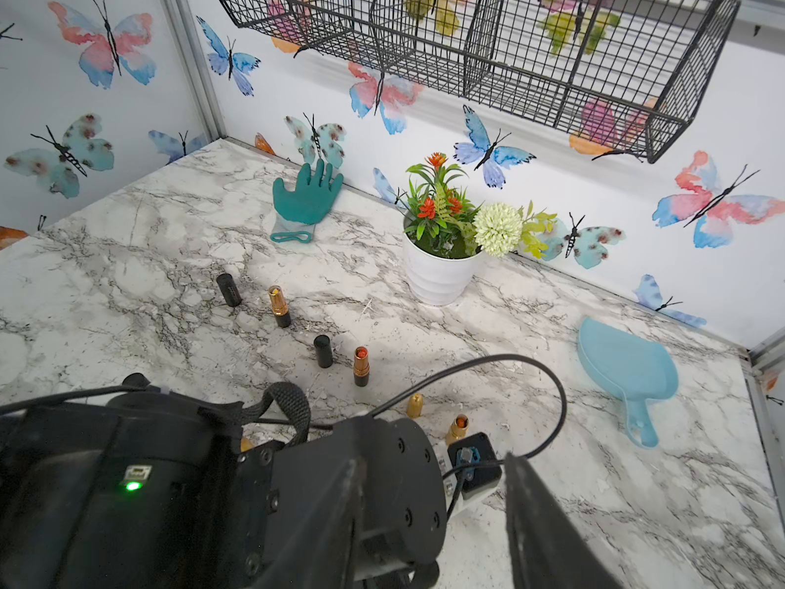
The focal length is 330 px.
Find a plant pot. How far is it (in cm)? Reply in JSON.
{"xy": [437, 277], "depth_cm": 46.0}
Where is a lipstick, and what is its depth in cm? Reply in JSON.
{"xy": [280, 306], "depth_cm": 43.9}
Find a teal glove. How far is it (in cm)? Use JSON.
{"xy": [306, 205], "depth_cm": 62.2}
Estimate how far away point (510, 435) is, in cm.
41.6
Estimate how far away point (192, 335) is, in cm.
43.9
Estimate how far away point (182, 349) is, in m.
0.43
